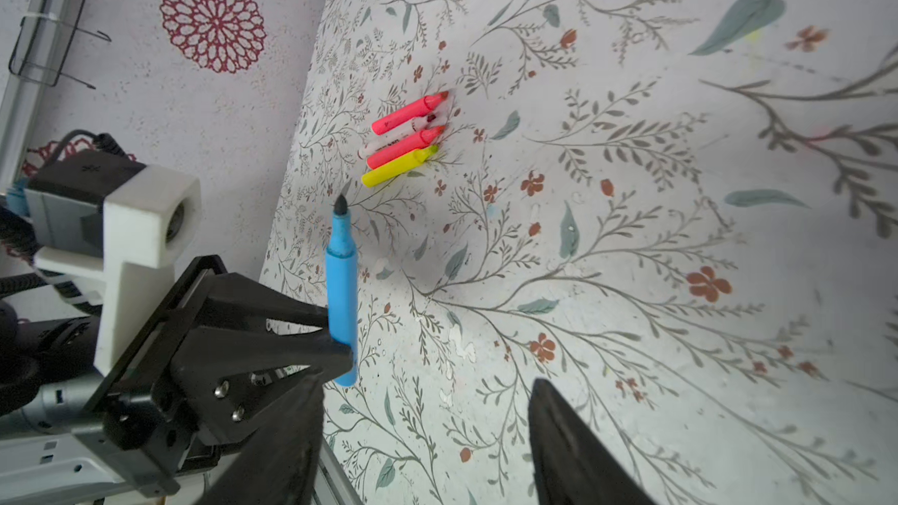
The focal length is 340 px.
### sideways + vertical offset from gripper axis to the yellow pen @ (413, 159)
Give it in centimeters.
left by 0.8cm, down by 2.3cm

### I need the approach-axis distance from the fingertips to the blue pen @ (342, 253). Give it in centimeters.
roughly 6.7cm

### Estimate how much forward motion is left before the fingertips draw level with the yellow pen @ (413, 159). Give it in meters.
roughly 0.244m

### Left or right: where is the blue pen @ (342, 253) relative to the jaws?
left

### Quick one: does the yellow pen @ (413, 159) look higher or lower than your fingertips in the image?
higher

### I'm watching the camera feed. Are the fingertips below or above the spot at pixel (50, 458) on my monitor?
above

